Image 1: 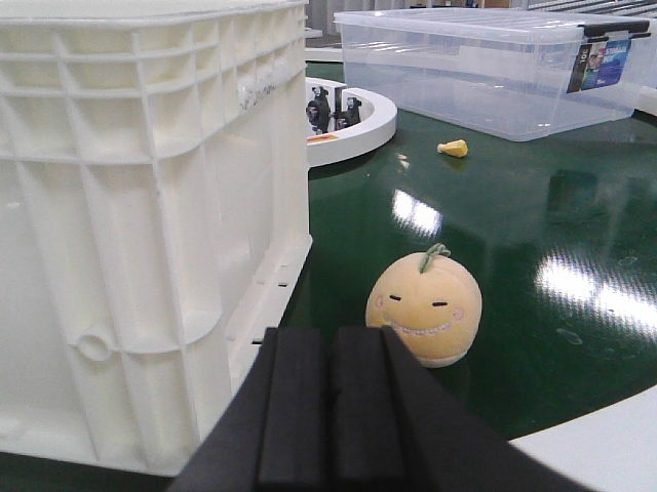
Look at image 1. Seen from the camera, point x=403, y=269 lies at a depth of 35.4 cm.
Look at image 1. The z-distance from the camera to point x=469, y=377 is 34.4 cm.
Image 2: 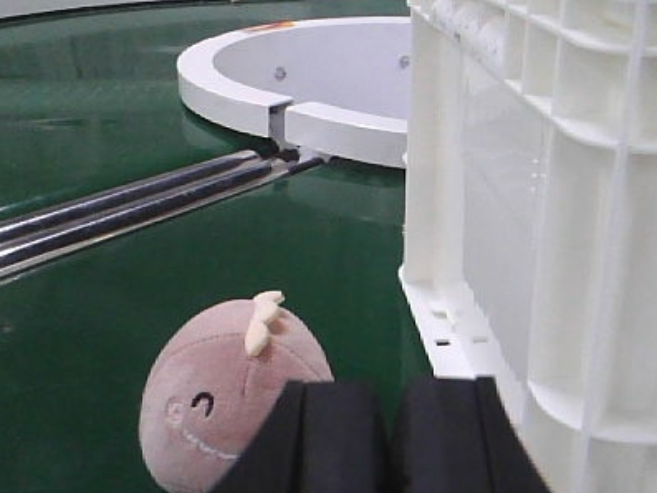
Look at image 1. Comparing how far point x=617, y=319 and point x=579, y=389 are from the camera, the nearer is point x=579, y=389.
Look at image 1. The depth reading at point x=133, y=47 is 19.0 cm.
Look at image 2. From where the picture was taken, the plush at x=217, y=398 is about 31.0 cm away.
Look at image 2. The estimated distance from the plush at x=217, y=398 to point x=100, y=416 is 10.8 cm.
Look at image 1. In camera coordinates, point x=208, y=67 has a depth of 23.3 cm.
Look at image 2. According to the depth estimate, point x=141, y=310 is 48.8 cm from the camera.
